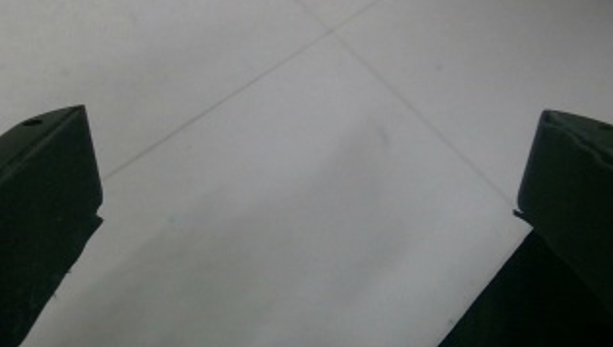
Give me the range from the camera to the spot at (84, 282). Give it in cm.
12.1 centimeters
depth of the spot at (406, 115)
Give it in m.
0.167 meters
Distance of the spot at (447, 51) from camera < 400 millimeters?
yes
